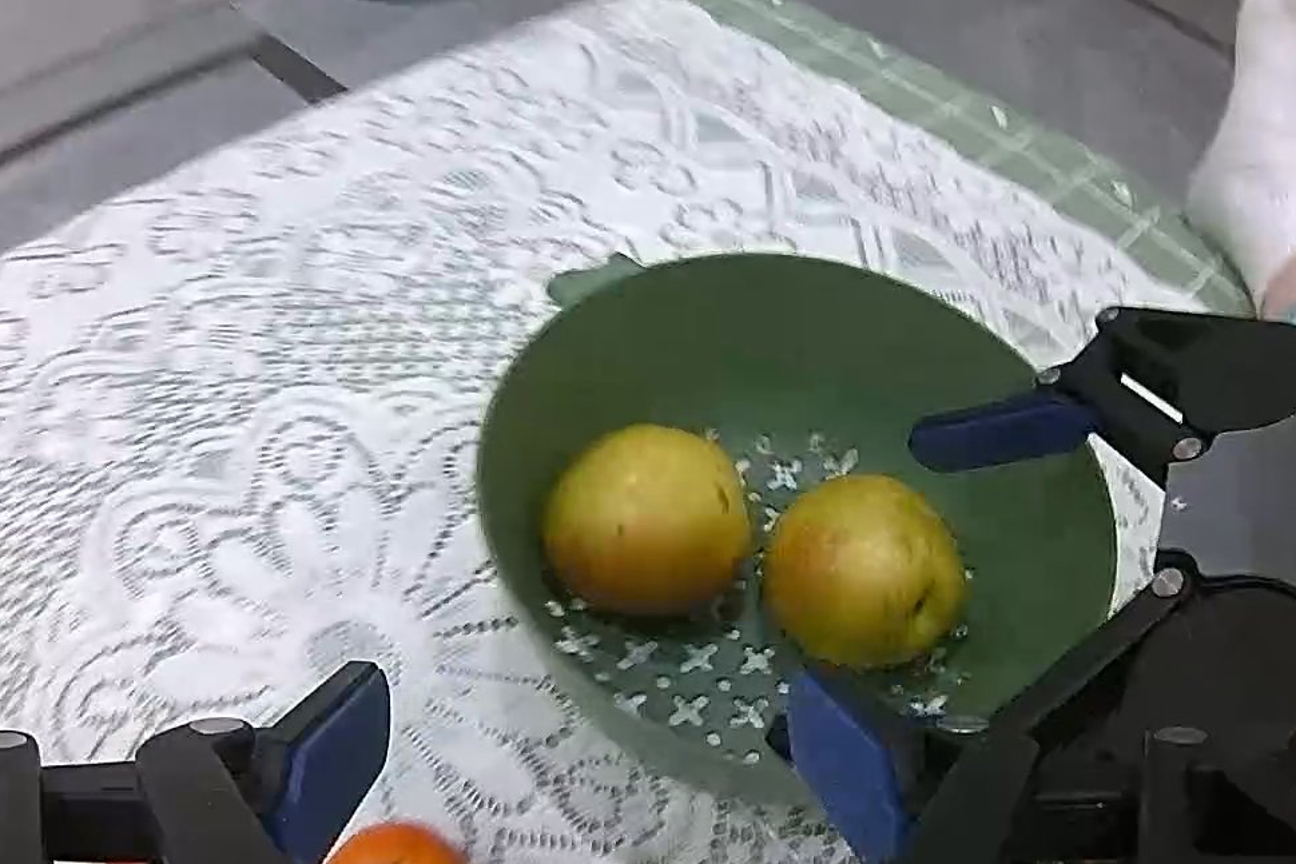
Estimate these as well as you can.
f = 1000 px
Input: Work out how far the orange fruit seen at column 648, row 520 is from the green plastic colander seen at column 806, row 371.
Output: Around 100 mm
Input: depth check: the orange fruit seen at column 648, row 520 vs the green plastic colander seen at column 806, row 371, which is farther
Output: The green plastic colander
